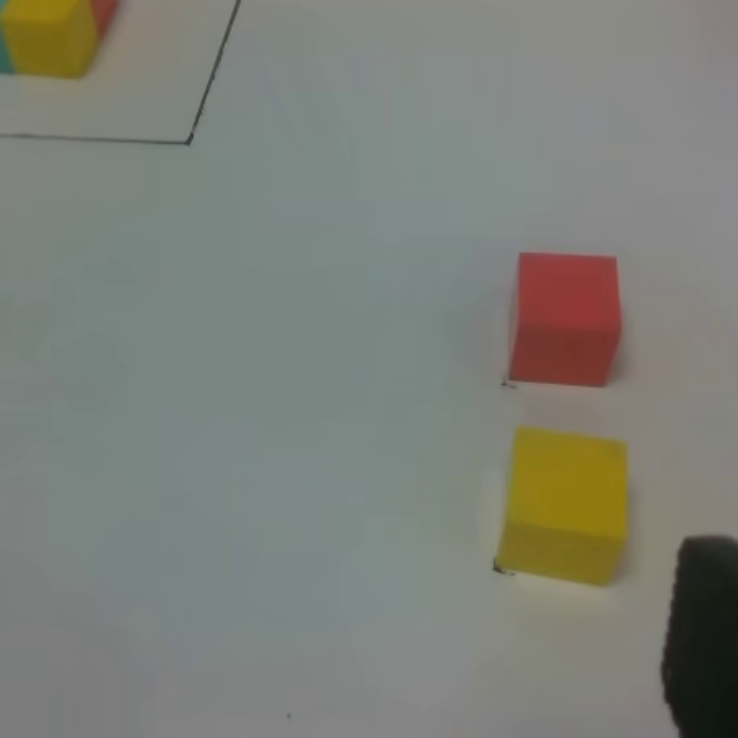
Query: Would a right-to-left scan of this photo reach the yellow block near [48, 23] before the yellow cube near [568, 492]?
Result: no
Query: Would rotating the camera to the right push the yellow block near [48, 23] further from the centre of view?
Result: yes
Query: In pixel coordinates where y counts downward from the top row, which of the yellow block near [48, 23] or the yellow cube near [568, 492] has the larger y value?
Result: the yellow cube
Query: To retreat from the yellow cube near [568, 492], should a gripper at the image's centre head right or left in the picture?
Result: left
